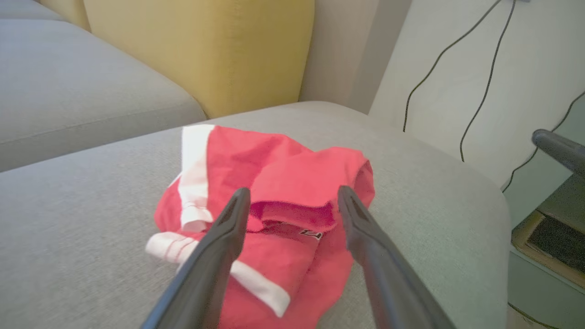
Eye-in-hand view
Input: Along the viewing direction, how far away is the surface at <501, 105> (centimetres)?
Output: 62.2
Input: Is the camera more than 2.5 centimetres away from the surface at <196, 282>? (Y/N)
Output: Y
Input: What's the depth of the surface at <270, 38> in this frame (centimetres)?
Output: 54.2
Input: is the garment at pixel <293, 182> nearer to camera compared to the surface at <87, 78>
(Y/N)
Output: Y
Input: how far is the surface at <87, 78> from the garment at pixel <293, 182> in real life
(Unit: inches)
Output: 23.4
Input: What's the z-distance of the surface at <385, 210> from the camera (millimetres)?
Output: 285
